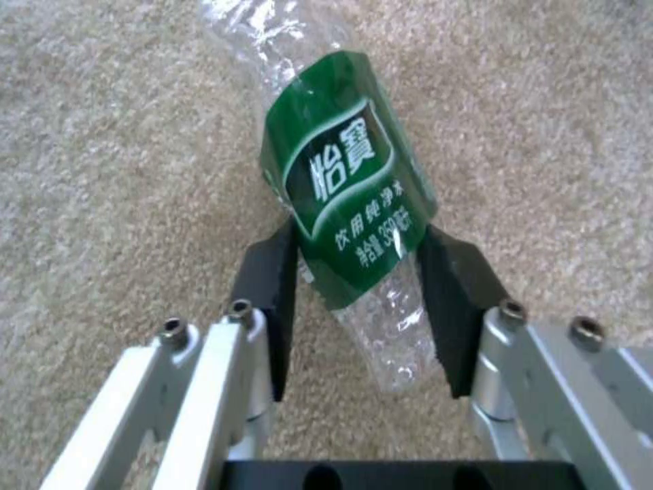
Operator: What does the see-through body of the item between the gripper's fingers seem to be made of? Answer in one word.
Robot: Plastic
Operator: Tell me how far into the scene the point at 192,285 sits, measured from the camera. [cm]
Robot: 15.4
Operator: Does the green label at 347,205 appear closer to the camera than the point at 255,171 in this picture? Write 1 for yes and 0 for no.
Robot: 1
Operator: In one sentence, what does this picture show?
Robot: A two-fingered gripper holds a crumpled, clear bottle with a green label over a beige carpet.
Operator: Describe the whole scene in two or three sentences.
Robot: A gripper with silver arms and black fingertips is closed around a crushed clear plastic bottle. The bottle has a green label with white Chinese characters on it. Below is a beige, speckled carpet.
